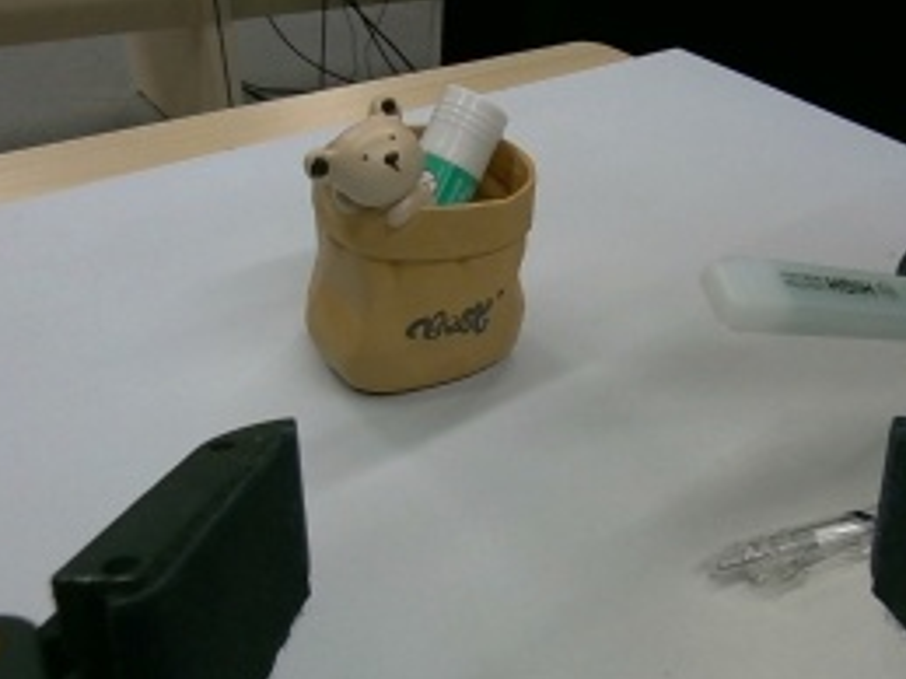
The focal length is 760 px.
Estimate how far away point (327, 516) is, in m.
0.244
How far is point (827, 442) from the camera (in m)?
0.297
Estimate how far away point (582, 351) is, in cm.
32.2
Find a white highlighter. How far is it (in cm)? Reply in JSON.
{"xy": [771, 295], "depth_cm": 22.2}
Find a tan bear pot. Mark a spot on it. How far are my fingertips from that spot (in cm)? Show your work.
Where the fingertips would meet: pixel (595, 457), depth ≈ 11.4 cm
Tan bear pot: pixel (414, 306), depth ≈ 26.1 cm
Ahead = object depth − fingertip depth = 26.1 − 11.4 = 14.7 cm
Right of the fingertips ≈ -5.0 cm
Down from the fingertips ≈ -4.2 cm
Total distance = √(ahead² + right² + down²) = √(14.7² + (-5.0)² + (-4.2)²) = 16.1 cm
